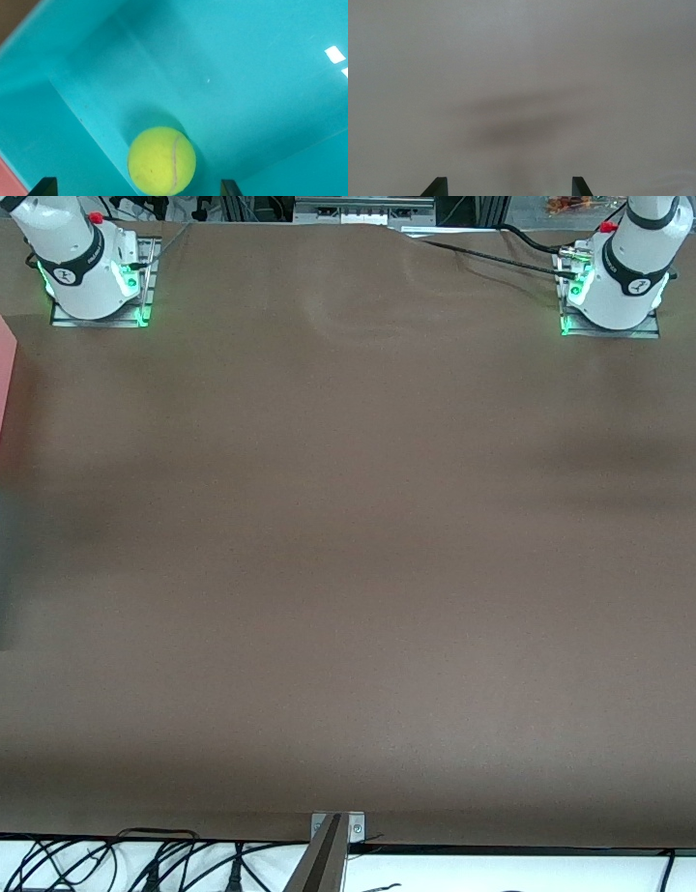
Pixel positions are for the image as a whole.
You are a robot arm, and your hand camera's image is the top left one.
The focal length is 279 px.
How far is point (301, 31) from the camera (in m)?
0.232
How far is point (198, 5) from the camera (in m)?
0.249
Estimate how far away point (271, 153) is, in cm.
26.7
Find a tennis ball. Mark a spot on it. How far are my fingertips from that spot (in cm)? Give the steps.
Where the fingertips would meet: at (141, 185), depth ≈ 16.4 cm
Tennis ball: at (160, 161), depth ≈ 24.5 cm
Forward = object depth - fingertip depth = 24.5 - 16.4 = 8.1 cm
Right of the fingertips ≈ 1.2 cm
Down from the fingertips ≈ 0.9 cm
Straight-line distance = √(forward² + right² + down²) = √(8.1² + 1.2² + 0.9²) = 8.2 cm
